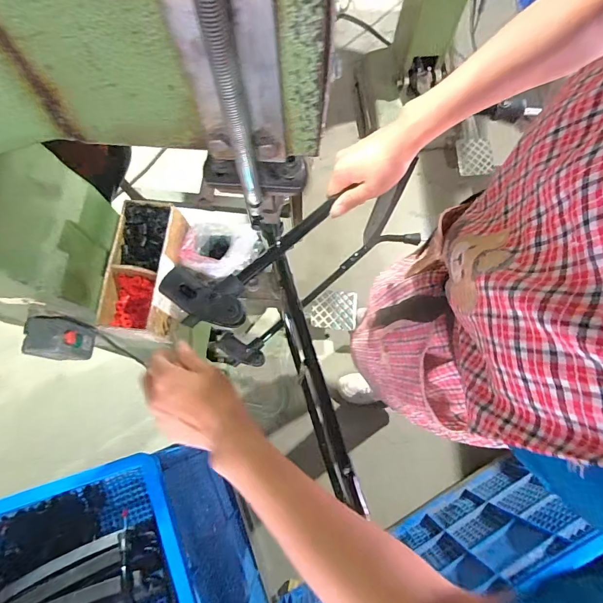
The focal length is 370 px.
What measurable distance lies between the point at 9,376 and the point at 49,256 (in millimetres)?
1161

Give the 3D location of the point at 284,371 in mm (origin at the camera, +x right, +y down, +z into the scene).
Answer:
(-58, 241, 1278)

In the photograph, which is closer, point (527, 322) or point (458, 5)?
point (527, 322)

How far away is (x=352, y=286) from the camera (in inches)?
55.95

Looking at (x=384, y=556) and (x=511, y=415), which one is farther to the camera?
(x=384, y=556)

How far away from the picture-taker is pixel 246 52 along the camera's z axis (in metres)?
0.15

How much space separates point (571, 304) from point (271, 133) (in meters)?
0.17

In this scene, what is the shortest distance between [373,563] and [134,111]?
1.071 ft

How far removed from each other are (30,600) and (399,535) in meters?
0.90

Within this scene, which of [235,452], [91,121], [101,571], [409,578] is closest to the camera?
[91,121]

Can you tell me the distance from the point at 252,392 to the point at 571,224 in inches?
45.46

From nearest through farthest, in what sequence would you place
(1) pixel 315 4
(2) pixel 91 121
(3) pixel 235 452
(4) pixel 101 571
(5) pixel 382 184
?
1. (1) pixel 315 4
2. (2) pixel 91 121
3. (3) pixel 235 452
4. (5) pixel 382 184
5. (4) pixel 101 571

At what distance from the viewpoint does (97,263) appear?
0.51 meters

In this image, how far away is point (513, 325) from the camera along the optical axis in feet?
0.71

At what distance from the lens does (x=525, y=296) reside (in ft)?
0.67

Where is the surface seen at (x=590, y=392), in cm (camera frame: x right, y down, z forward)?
(13.5, 4.3, 17.5)

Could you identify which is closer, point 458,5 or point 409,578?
point 409,578

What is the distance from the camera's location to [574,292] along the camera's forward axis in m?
0.19

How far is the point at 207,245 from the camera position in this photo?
659mm

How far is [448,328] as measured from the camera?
1.300 ft

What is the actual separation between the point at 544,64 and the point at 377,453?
1.19 metres

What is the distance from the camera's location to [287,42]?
15.0cm

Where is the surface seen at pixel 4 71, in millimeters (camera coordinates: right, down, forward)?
(-137, -106, 171)
